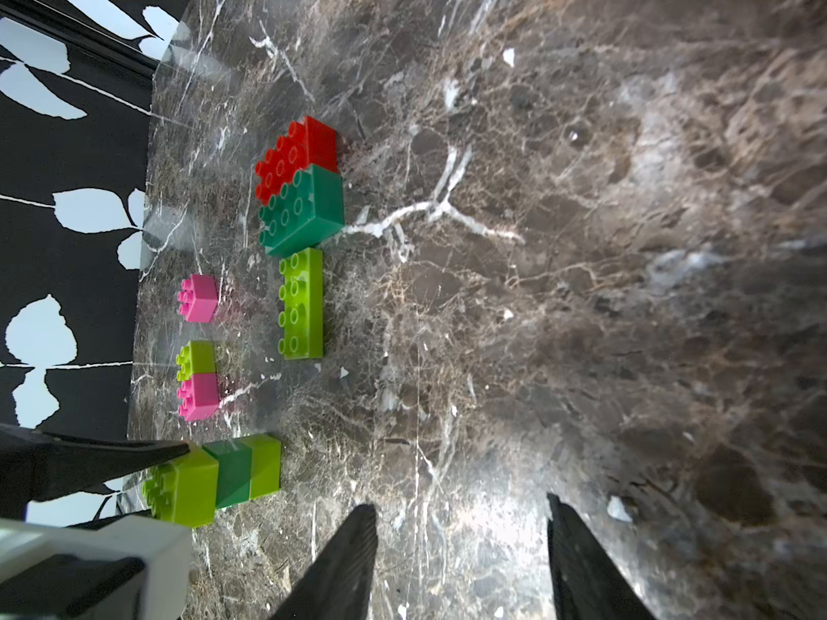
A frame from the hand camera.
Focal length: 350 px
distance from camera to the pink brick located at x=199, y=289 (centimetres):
33.4
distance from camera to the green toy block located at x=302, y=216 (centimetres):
20.2
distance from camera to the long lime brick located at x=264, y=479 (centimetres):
23.1
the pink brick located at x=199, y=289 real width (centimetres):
4.0
